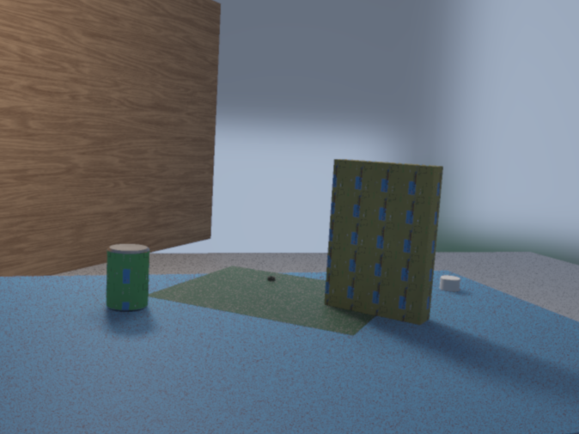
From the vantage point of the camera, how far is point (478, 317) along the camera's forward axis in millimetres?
1163

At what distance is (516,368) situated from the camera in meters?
0.899

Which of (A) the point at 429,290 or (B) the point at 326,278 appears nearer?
(A) the point at 429,290

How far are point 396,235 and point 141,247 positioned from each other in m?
0.463

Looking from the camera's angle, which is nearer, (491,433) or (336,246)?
(491,433)

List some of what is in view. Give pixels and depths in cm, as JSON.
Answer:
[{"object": "cylinder", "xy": [449, 284], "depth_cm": 135.8}, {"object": "can", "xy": [127, 278], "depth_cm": 105.1}, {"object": "box", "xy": [383, 238], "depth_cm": 111.1}]

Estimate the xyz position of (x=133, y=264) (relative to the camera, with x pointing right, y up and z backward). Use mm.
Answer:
(-272, -83, -1052)

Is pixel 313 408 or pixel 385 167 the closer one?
pixel 313 408

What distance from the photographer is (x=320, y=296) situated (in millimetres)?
1247

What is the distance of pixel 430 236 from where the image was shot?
1.079m

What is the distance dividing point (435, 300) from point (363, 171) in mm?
347

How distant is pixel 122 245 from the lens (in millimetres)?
1095

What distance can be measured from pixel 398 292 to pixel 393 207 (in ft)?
0.511

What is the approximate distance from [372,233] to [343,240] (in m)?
0.062

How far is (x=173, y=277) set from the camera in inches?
52.92

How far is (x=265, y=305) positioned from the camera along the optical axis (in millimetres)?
1157

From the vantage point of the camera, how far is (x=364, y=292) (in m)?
1.139

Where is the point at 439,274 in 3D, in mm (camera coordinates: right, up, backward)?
(383, -147, -1543)
